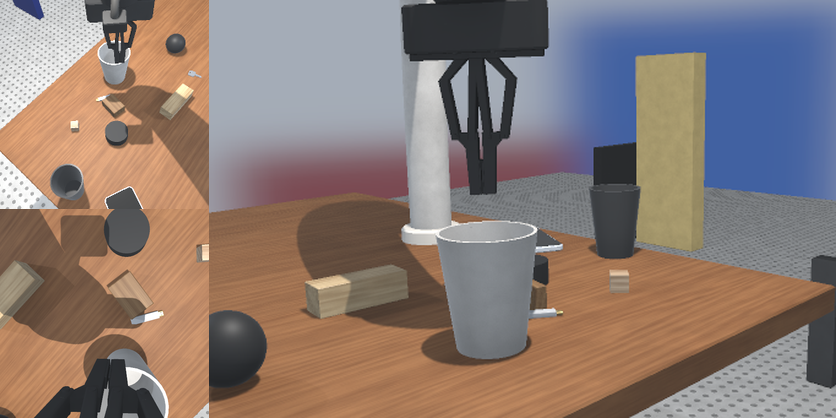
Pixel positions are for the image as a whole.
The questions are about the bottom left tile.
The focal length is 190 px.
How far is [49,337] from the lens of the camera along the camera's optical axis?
303 mm

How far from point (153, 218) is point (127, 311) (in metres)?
0.135

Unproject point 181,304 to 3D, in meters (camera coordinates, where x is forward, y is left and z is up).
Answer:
(0.277, -0.114, 0.013)

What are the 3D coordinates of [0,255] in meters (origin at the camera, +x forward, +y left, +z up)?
(0.295, 0.148, 0.083)

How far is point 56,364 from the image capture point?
30.7 cm

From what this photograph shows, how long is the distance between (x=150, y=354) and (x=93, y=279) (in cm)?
14.0

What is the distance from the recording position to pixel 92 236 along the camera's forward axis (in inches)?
10.96

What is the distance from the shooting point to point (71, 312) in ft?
0.966

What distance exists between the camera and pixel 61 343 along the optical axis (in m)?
0.302

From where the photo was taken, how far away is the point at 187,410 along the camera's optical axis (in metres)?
0.295

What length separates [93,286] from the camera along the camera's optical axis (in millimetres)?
287

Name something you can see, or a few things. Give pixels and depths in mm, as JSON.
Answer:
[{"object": "plug", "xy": [147, 317], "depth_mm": 279}, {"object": "cap", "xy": [126, 231], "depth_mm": 247}, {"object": "block", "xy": [130, 295], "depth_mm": 258}]

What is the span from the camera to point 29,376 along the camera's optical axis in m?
0.313
